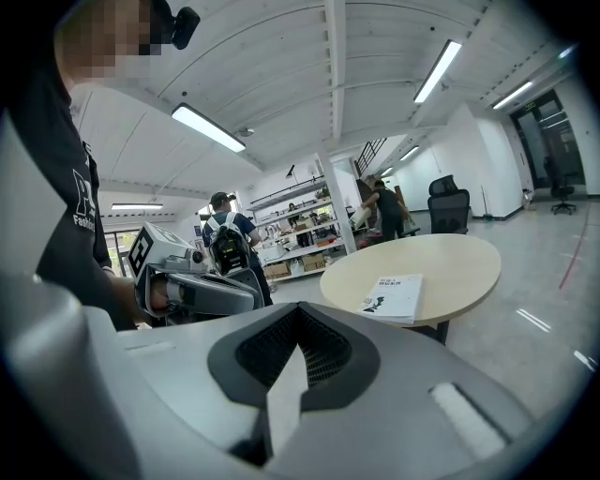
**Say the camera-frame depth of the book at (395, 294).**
About 1.4ft from the camera.

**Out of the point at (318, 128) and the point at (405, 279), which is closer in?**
The point at (405, 279) is nearer the lens.

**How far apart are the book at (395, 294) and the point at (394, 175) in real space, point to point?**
Around 23.7ft, point to point.

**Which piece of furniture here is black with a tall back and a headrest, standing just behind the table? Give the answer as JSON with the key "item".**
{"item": "office chair"}

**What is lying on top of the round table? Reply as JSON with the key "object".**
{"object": "book or booklet"}

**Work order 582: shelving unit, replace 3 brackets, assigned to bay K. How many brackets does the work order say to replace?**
The work order says to replace 3 brackets.

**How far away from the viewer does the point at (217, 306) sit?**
0.4ft.

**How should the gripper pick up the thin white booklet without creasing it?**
Grip gently by one edge

